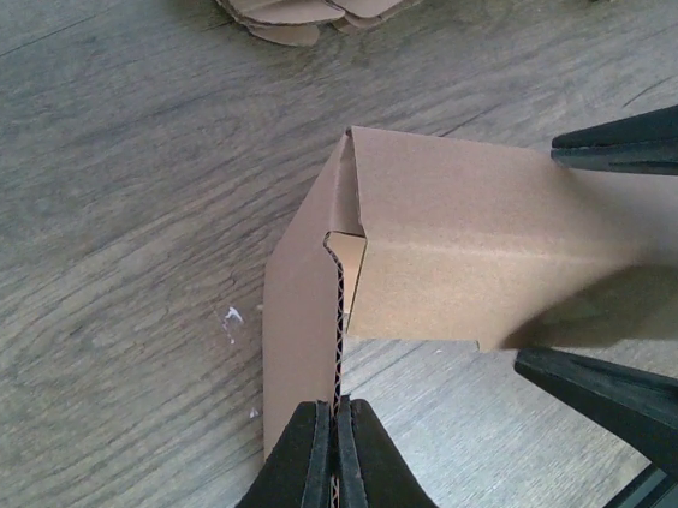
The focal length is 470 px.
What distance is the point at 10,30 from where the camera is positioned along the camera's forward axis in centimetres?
29.3

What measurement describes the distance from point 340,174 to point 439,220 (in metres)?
0.027

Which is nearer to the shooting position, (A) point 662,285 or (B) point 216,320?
(A) point 662,285

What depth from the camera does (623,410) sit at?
0.104 m

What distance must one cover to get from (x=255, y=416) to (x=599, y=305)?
0.741ft

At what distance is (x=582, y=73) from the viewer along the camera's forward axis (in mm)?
404

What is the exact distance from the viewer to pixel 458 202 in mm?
116

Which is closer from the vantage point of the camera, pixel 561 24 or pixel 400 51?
pixel 400 51

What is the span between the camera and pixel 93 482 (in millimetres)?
268

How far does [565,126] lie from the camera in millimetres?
392

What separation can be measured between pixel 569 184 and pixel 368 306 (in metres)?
0.065

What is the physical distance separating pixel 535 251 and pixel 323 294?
0.173 ft

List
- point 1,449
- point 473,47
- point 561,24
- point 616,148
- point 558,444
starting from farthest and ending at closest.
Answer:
point 561,24 → point 473,47 → point 558,444 → point 1,449 → point 616,148

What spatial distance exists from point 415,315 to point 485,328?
0.074 ft

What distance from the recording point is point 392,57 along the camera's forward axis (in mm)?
360

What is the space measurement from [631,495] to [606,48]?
0.370 metres

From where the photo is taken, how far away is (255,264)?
310mm

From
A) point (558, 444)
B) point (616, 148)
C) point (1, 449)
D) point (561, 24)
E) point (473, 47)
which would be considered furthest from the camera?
point (561, 24)

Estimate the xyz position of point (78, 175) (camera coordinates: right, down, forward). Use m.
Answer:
(-0.163, -0.049, 0.290)

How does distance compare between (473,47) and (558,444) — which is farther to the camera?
(473,47)

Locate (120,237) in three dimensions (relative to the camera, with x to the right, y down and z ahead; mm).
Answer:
(-137, -11, 291)

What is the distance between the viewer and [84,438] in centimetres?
27.0

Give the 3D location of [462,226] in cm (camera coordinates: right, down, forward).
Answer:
(2.9, -0.7, 11.2)
